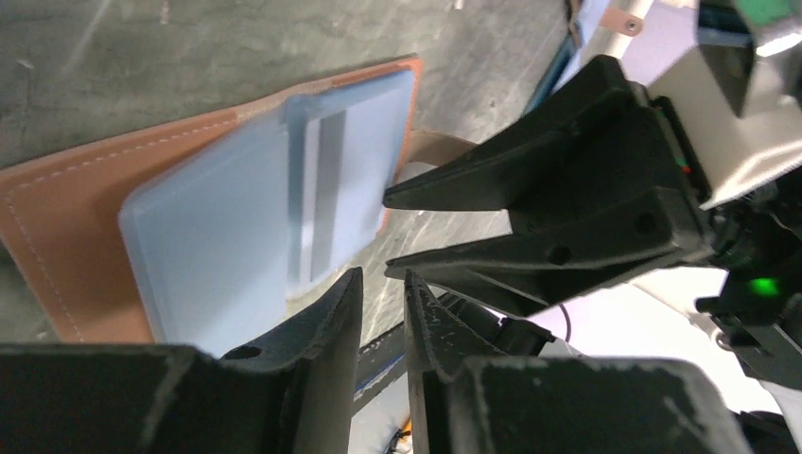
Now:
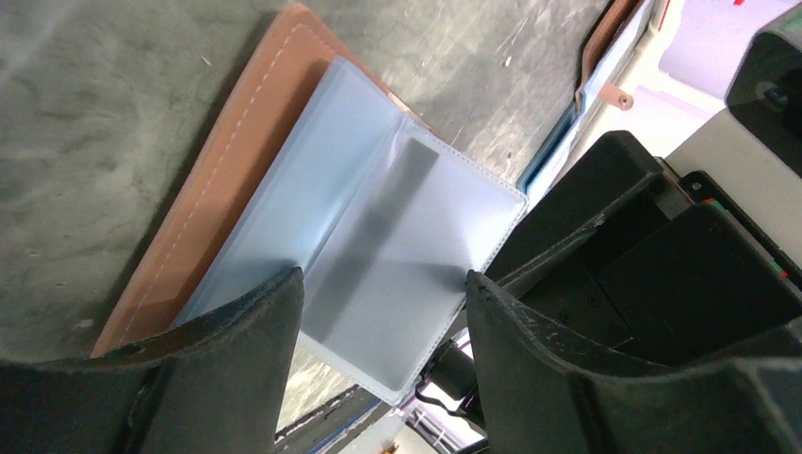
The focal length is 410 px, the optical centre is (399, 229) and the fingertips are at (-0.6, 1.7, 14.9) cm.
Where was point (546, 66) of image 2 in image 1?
[518, 0]
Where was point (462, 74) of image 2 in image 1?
[397, 27]
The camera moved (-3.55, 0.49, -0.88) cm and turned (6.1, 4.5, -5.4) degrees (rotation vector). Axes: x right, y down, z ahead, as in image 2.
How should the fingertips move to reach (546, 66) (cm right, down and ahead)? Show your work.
Same point in image 1: (518, 0)
Lens distortion: small
Without the rotation = (518, 0) rotated by (-6.1, -4.5, 5.4) degrees = (496, 68)
Disparity in x = 496 - 546 = -50 px
Pixels from centre = 496 - 399 = 97 px
Depth = (focal length × move right - pixels from centre × move ahead) / disparity = (410 × (-3.55) - 97 × (-0.88)) / (-50) = (-1455.5 - (-85.36)) / (-50) = -1370.14 / (-50) = 27.4 cm
Right of the camera = (x - centre x) × depth / focal length = (546 - 399) × 27.4 / 410 = 9.8 cm
Down from the camera = (y - centre y) × depth / focal length = (66 - 229) × 27.4 / 410 = -10.9 cm
From the fingertips = (right, down, depth) - fingertips = (9.8, -10.9, 27.4) - (-0.6, 1.7, 14.9) = (10.4, -12.6, 12.5) cm
Between the fingers? no
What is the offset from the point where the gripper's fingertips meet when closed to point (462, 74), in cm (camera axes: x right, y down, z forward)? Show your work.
Same point in image 1: (397, 27)
Lens distortion: small
Without the rotation = (397, 27) rotated by (-6.1, -4.5, 5.4) degrees = (382, 78)
Disparity in x = 382 - 462 = -80 px
Pixels from centre = 382 - 399 = -17 px
Depth = (focal length × move right - pixels from centre × move ahead) / disparity = (410 × (-3.55) - (-17) × (-0.88)) / (-80) = (-1455.5 - 14.96) / (-80) = -1470.46 / (-80) = 18.4 cm
Right of the camera = (x - centre x) × depth / focal length = (462 - 399) × 18.4 / 410 = 2.8 cm
Down from the camera = (y - centre y) × depth / focal length = (74 - 229) × 18.4 / 410 = -7.0 cm
From the fingertips = (right, down, depth) - fingertips = (2.8, -7.0, 18.4) - (-0.6, 1.7, 14.9) = (3.4, -8.7, 3.5) cm
Between the fingers? no
